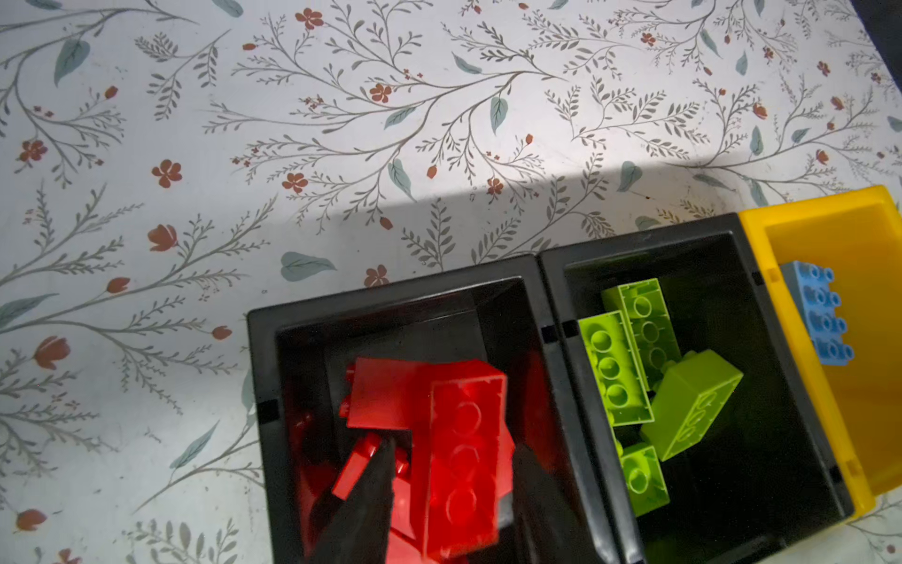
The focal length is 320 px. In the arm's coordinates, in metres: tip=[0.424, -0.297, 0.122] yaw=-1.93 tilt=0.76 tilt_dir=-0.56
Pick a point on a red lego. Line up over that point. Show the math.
Red lego: at (467, 440)
Where the gripper would land: (432, 435)
Offset right in the picture ≈ 0.015 m
Offset up in the picture ≈ -0.003 m
Picture right, in the arm's axes = (cos(yaw), sin(yaw)) = (cos(-1.93), sin(-1.93)) = (-0.352, -0.936)
Picture up, in the arm's axes = (-sin(yaw), cos(yaw)) = (0.936, -0.352)
Move = offset right * picture right + offset up * picture up = 0.015 * (-0.352, -0.936) + (-0.003) * (0.936, -0.352) = (-0.008, -0.013) m
Goal = tip + move = (0.424, -0.297) + (-0.008, -0.013) = (0.416, -0.310) m
Distance to move = sqrt((-0.008)^2 + (-0.013)^2) = 0.015 m
Lined up to begin with (within 0.02 m)? 0.015 < 0.02, so yes
